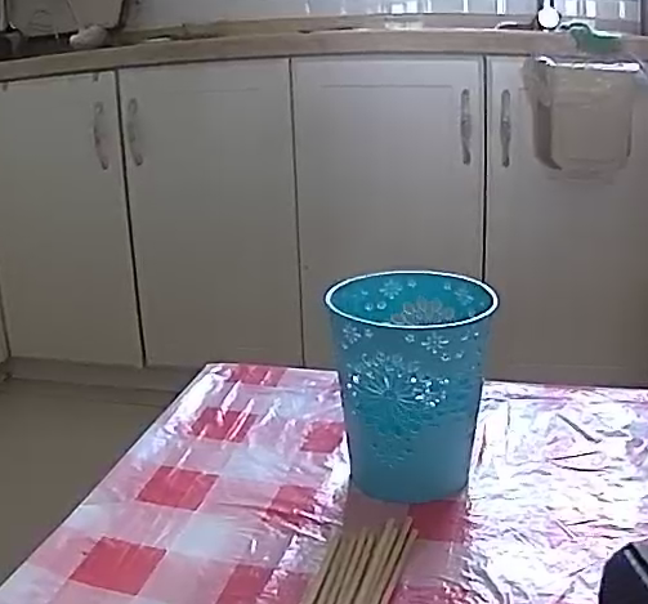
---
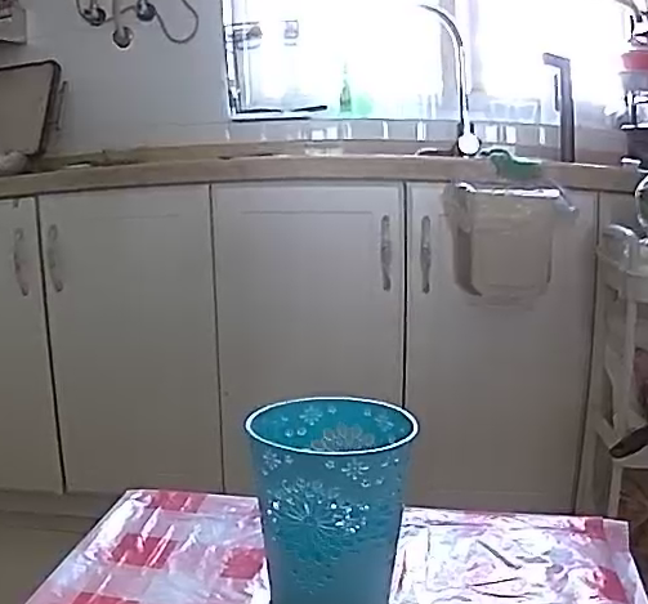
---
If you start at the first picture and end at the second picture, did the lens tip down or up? Up
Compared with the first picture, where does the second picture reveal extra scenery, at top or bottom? Top
